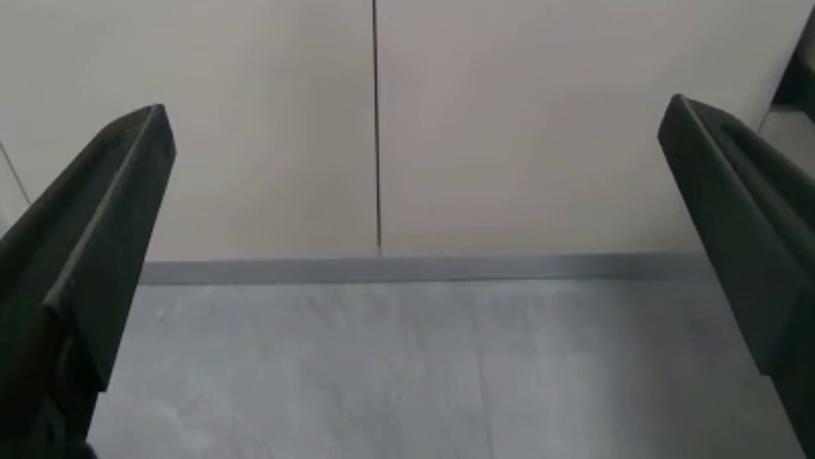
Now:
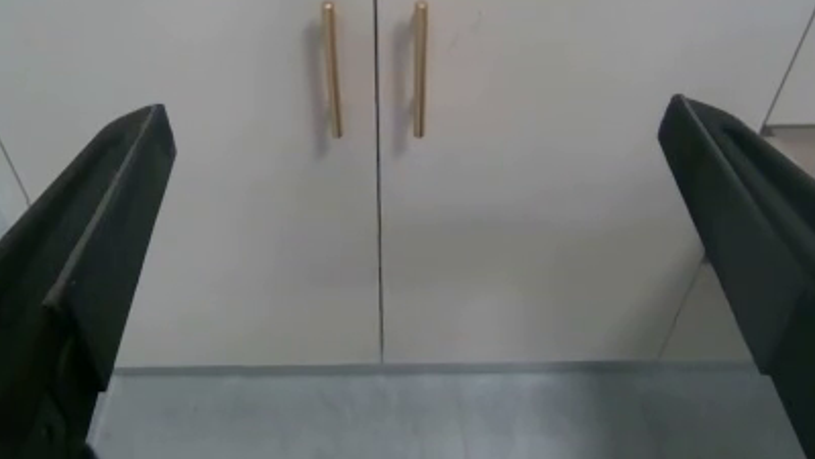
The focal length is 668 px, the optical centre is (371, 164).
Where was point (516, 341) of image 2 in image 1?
[539, 227]
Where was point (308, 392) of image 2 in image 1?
[293, 301]
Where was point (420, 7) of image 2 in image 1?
out of view
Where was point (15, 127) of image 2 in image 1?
out of view
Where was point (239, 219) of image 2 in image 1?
[202, 41]
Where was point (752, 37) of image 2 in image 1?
out of view
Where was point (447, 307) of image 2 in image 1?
[458, 175]
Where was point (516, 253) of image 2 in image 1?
[543, 95]
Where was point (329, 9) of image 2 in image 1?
out of view
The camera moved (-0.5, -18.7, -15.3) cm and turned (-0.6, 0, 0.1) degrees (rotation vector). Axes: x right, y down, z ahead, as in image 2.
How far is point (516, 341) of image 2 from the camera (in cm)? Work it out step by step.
Same point in image 1: (539, 227)
Lens distortion: small
With the camera's turn undone = (539, 227) rotated by (0.6, 0, -0.1) degrees = (539, 220)
Shift in y = 220 - 341 = -121 px
Pixels from centre = 220 - 164 = 56 px
Depth = (focal length * move down - pixels from centre * move ahead) / shift = (668 * (-18.7) - 56 * (-15.3)) / (-121) = (-12491.6 - (-856.8)) / (-121) = -11634.8 / (-121) = 96.2 cm
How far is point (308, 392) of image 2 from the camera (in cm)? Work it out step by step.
Same point in image 1: (293, 301)
Lens distortion: small
With the camera's turn undone = (293, 301) rotated by (0.6, 0, -0.1) degrees = (293, 294)
Shift in y = 294 - 392 = -98 px
Pixels from centre = 294 - 164 = 130 px
Depth = (focal length * move down - pixels from centre * move ahead) / shift = (668 * (-18.7) - 130 * (-15.3)) / (-98) = (-12491.6 - (-1989)) / (-98) = -10502.6 / (-98) = 107.2 cm
